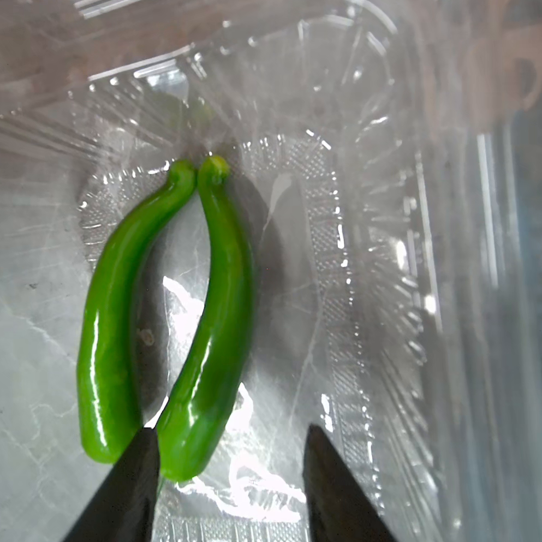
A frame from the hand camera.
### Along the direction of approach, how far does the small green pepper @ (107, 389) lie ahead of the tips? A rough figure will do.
0.03 m

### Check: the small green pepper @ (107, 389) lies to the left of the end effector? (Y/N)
Y

